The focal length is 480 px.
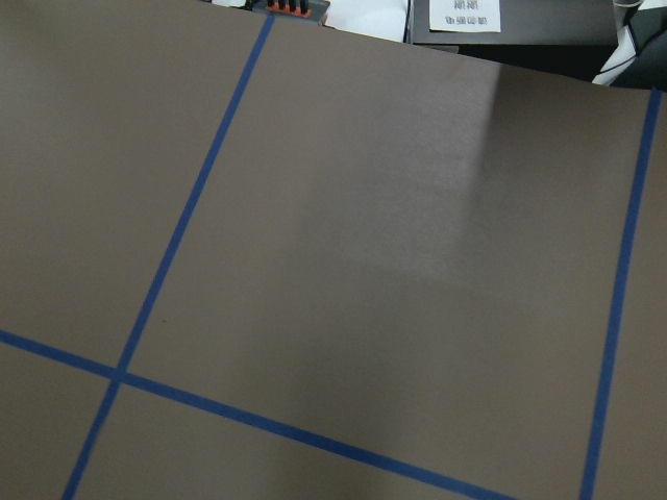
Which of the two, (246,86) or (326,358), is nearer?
(326,358)

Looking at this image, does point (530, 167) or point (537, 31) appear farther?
point (537, 31)

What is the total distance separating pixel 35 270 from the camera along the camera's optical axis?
18.08 inches

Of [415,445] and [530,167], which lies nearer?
[415,445]

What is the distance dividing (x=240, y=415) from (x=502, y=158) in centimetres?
33.7

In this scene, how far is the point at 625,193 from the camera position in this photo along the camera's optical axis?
0.45 metres

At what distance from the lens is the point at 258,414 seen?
1.351 feet

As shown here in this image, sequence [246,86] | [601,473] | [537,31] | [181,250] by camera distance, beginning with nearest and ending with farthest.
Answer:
[601,473] < [181,250] < [246,86] < [537,31]

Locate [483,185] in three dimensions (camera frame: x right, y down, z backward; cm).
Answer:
(14.1, -5.9, -45.8)

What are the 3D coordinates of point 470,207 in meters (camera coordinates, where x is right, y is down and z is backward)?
(0.127, -0.038, -0.452)

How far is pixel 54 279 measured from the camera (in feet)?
1.49

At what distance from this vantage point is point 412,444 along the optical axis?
39.8 centimetres

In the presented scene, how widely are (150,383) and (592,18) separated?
60.1 cm

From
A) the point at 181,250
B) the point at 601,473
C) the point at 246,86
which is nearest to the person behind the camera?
the point at 601,473

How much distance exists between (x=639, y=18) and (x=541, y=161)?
1.044ft

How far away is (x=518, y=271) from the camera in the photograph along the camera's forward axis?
1.421 ft

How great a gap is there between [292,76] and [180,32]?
138 millimetres

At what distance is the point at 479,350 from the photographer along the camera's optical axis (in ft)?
1.36

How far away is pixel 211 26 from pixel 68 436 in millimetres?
431

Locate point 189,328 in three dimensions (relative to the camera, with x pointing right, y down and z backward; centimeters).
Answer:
(-13.2, 7.2, -43.6)

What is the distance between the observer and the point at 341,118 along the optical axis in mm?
486

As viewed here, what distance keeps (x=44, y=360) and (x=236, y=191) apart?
0.760 ft

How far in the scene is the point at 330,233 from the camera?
453 millimetres
